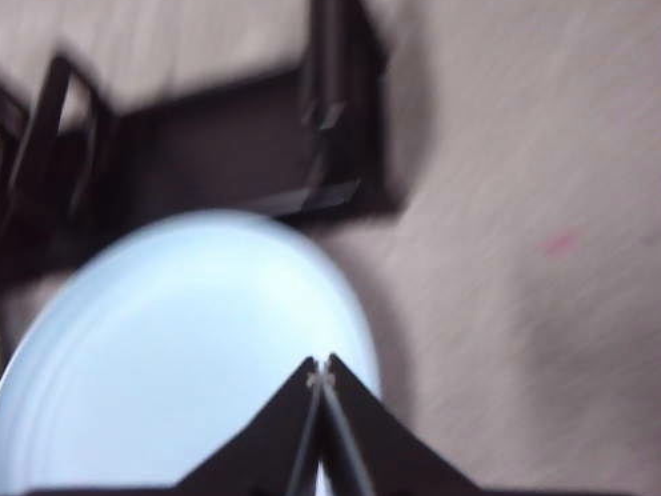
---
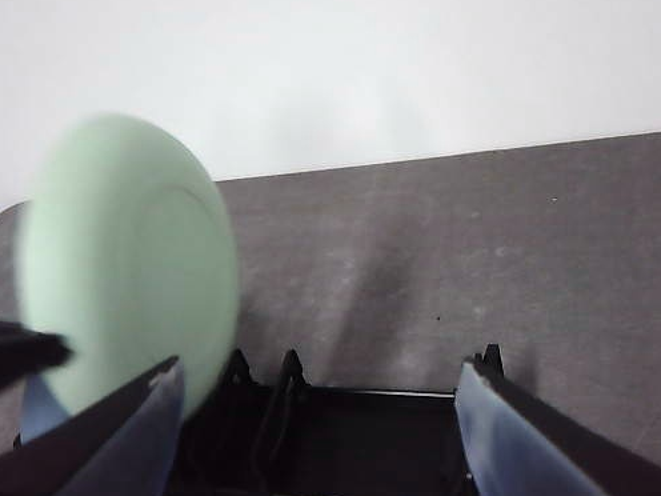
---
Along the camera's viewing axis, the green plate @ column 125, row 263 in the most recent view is 35.2 cm out.
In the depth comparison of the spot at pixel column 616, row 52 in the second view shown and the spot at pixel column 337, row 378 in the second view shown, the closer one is the spot at pixel column 337, row 378 in the second view shown.
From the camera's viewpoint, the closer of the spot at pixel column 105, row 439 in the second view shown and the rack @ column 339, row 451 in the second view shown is the spot at pixel column 105, row 439 in the second view shown.
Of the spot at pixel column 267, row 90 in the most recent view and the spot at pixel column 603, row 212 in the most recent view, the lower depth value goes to the spot at pixel column 603, row 212 in the most recent view.
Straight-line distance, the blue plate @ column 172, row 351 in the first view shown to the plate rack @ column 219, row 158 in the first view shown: 11.8 cm.
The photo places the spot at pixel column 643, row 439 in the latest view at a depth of 45.1 cm.
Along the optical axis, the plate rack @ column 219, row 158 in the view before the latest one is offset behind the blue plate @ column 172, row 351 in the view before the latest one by 4.7 cm.
